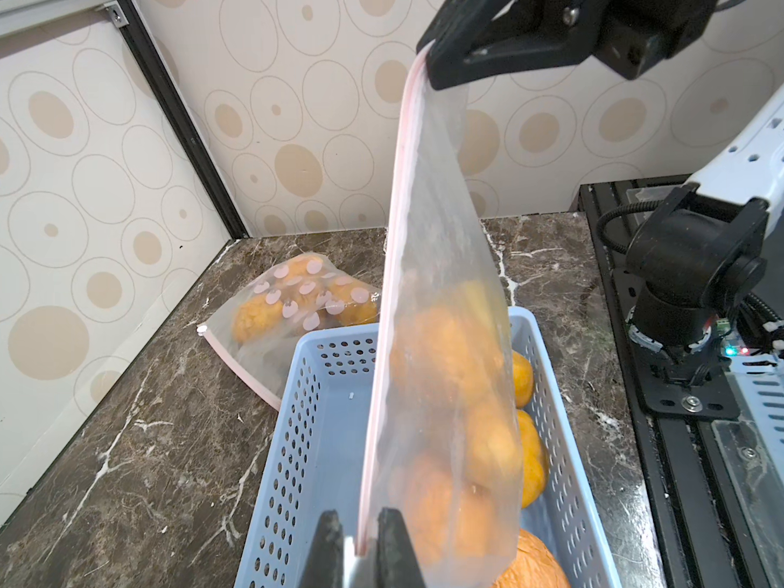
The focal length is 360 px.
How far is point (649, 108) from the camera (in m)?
0.529
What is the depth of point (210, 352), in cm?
58.4
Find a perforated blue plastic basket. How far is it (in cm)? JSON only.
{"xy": [315, 459], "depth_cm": 40.6}
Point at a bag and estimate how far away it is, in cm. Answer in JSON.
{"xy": [305, 297], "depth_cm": 51.0}
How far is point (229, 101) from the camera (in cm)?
69.2
